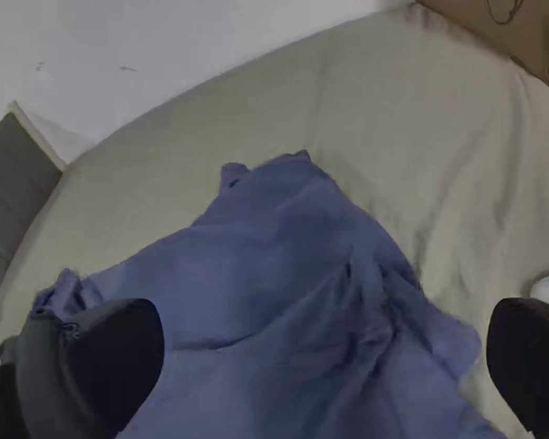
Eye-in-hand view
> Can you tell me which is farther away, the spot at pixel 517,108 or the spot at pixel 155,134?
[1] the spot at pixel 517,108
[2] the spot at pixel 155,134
2
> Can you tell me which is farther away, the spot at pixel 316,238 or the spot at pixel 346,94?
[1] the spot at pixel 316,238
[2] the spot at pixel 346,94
2
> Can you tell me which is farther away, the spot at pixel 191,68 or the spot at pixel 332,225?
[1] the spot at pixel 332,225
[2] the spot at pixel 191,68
2
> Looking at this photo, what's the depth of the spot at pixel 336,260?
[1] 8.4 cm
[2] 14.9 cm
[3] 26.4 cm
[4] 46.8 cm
3
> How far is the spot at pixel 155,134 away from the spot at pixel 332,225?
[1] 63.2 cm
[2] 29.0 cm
1
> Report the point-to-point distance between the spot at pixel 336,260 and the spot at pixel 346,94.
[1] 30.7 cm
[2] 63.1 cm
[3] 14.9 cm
1
